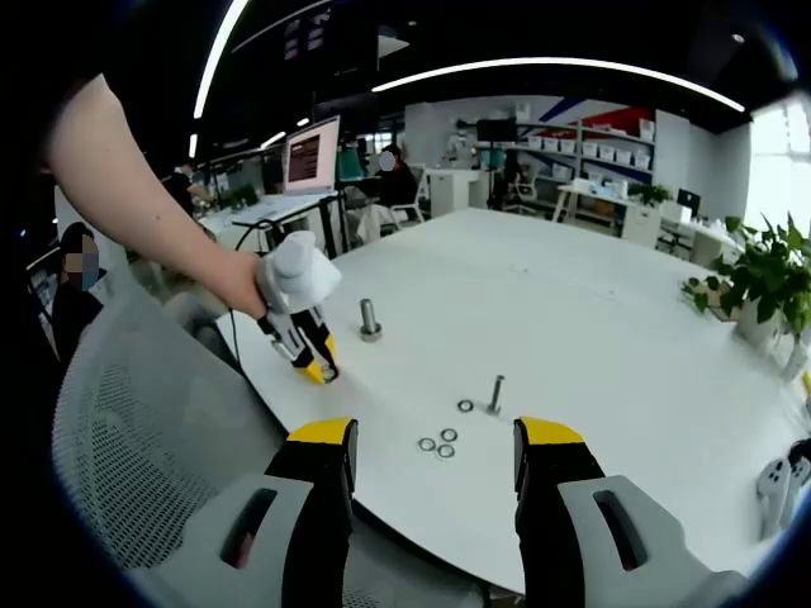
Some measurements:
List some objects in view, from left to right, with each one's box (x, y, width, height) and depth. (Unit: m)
- metal bolt: [360, 299, 21, 43]; 0.414 m
- white storage bin: [552, 163, 21, 18]; 4.363 m
- white storage bin: [560, 139, 15, 16]; 4.025 m
- white storage bin: [598, 144, 18, 17]; 3.541 m

